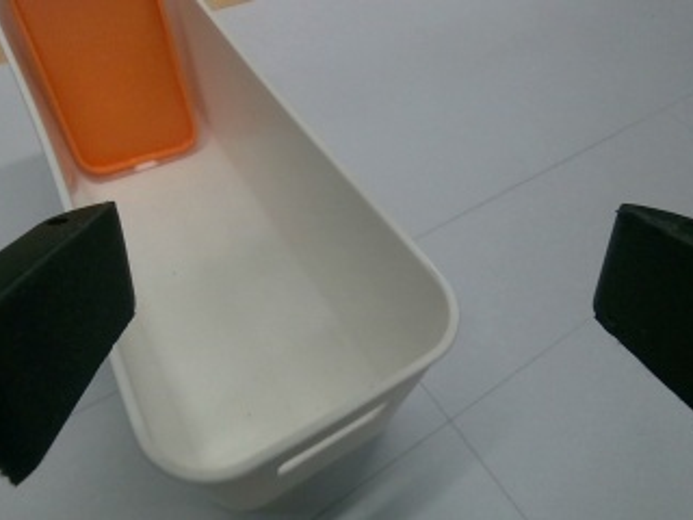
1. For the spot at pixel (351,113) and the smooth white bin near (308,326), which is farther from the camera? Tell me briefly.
the spot at pixel (351,113)
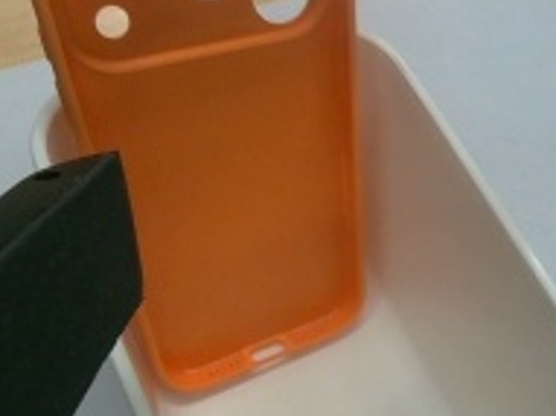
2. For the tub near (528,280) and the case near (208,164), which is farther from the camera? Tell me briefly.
the case
